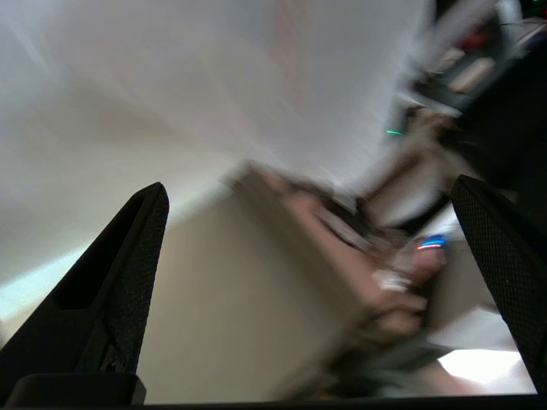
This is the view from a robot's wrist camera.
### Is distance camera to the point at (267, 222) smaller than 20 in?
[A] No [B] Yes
[A] No

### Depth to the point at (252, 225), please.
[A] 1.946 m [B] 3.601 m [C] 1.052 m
[C] 1.052 m

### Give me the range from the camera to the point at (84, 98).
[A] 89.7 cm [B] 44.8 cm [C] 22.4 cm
[B] 44.8 cm

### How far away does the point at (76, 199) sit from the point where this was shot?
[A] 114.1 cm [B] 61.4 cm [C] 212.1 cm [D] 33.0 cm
[B] 61.4 cm

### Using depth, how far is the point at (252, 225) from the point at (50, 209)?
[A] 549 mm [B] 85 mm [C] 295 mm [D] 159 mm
[A] 549 mm

